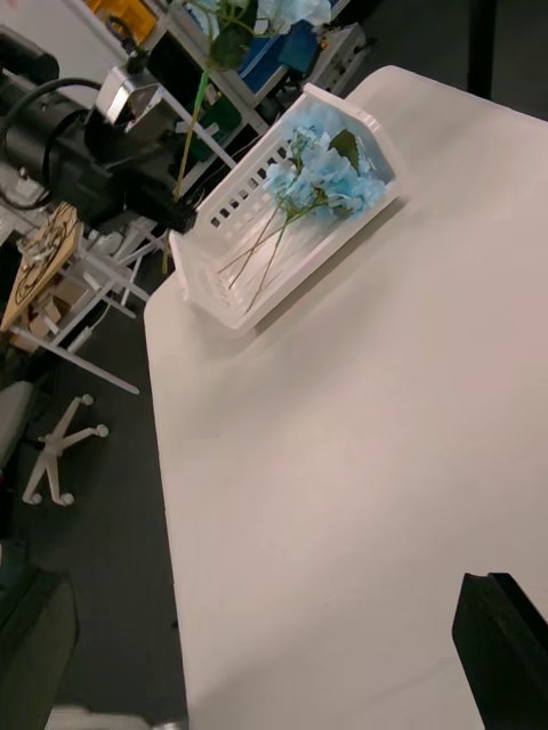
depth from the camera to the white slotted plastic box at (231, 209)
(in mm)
Somewhere near 841 millimetres.
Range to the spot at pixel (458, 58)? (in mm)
1997 millimetres from the camera.
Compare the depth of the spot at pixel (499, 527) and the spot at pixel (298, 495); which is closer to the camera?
Should be the spot at pixel (499, 527).
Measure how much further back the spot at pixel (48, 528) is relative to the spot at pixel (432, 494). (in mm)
1930 millimetres behind.
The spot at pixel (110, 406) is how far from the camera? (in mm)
2542 millimetres from the camera.
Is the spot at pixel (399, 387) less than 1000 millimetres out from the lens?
yes
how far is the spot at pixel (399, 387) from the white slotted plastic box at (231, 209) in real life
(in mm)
508 millimetres
